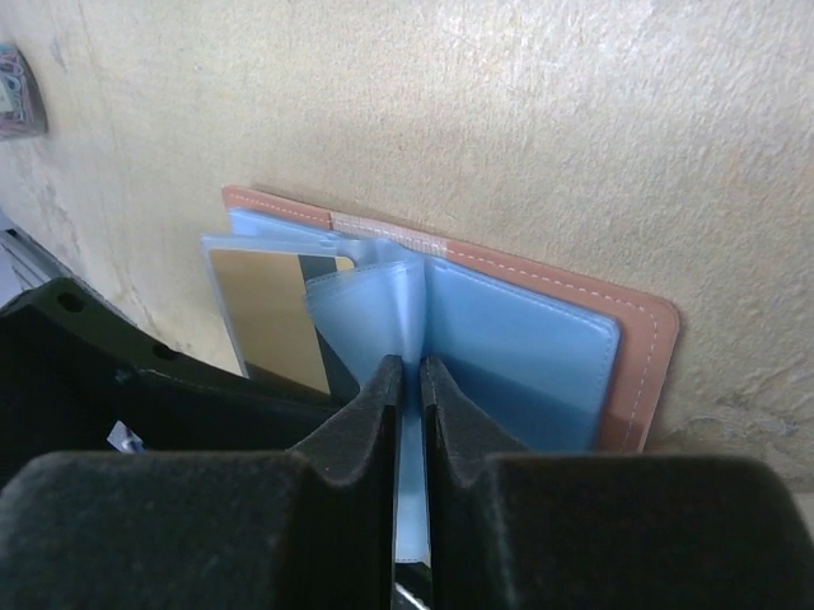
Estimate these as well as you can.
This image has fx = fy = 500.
Q: Give the depth of the open card holder at pixel (x=547, y=331) relative to the camera. Measure in millimetres. Answer in JSON.
A: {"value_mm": 121}
Q: What's the left-right separation from the fingertips to the open card holder at pixel (x=547, y=331)? Measure in millimetres. Answer in JSON. Count left as positive.
A: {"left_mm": -33}
